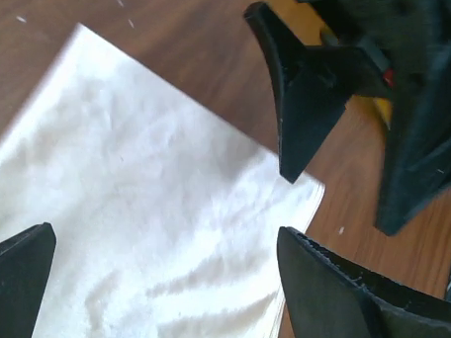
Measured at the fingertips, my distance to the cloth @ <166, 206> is 137 mm.
